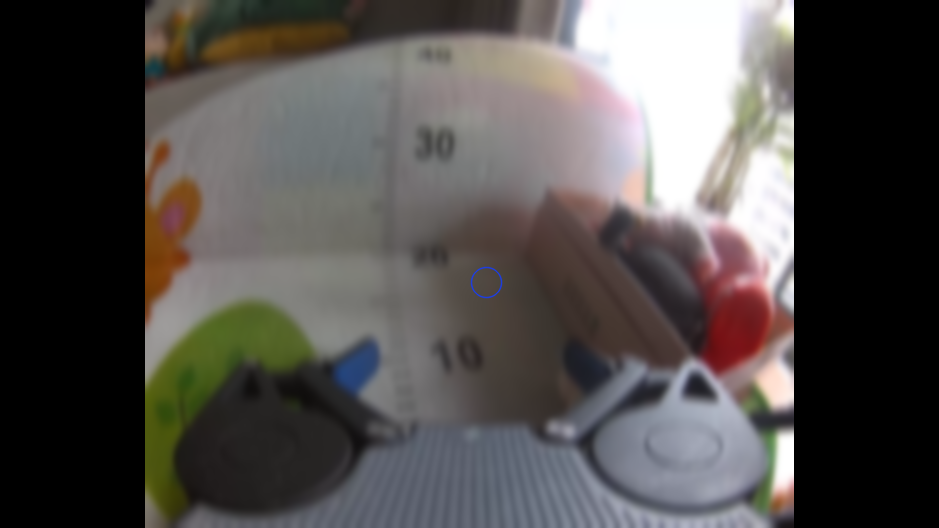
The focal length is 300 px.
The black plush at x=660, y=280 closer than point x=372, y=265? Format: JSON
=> {"answer": true}
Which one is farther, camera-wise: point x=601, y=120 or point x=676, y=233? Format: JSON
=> {"answer": "point x=601, y=120"}
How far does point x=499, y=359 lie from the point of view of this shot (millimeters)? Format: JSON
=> {"answer_mm": 177}
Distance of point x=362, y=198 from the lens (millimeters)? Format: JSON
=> {"answer_mm": 225}
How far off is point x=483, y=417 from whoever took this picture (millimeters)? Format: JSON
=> {"answer_mm": 144}
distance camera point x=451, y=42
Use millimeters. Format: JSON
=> {"answer_mm": 247}
